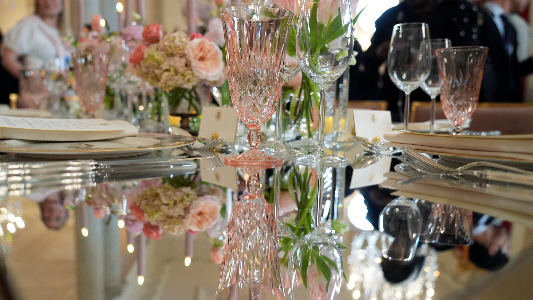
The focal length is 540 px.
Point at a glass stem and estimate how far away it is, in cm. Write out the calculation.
Location: (322, 118)
Opposite edges: (320, 149), (323, 87)
Apparent size = sqrt((323 - 320)^2 + (149 - 87)^2) = 62 px
Physical size: about 8.3 cm
Distance = focal length * physical size / apparent size = 540 * 8.3 / 62 = 72.3 cm
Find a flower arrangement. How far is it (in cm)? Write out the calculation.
Location: (177, 64)
Opposite edges: (137, 46), (223, 80)
Apparent size = sqrt((223 - 137)^2 + (80 - 46)^2) = 92 px
Physical size: about 16.8 cm
Distance = focal length * physical size / apparent size = 540 * 16.8 / 92 = 98.6 cm
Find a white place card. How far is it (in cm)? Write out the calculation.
Location: (369, 124)
Opposite edges: (346, 121), (391, 125)
Apparent size = sqrt((391 - 346)^2 + (125 - 121)^2) = 45 px
Physical size: about 7.4 cm
Distance = focal length * physical size / apparent size = 540 * 7.4 / 45 = 88.8 cm
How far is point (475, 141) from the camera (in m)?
0.603
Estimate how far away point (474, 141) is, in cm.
60.4
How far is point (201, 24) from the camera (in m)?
1.117
